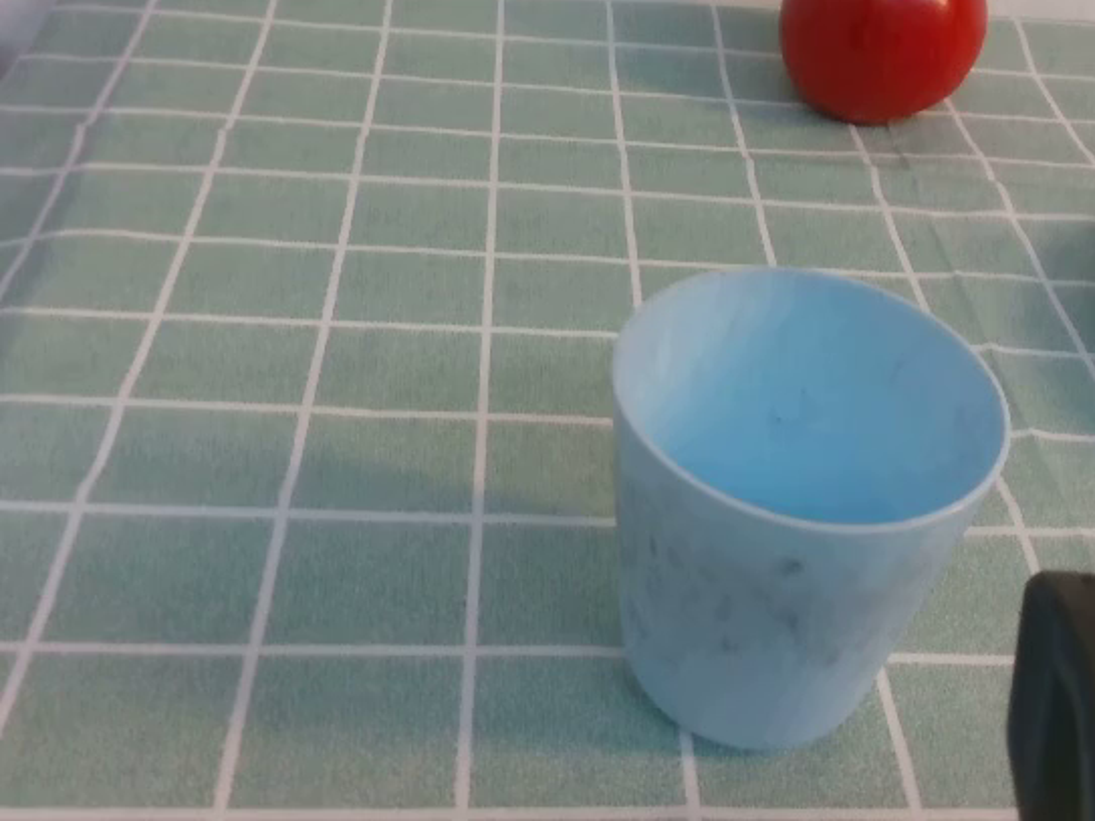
[request] Is the cup at pixel column 813, row 428 too wide to go between the gripper's fingers at their full opening of 4 cm?
A) Yes
B) No
[reply] A) Yes
[request] which direction does the cup at pixel column 813, row 428 have to move sideways to be centered in the pic?
A) right
B) left
[reply] B) left
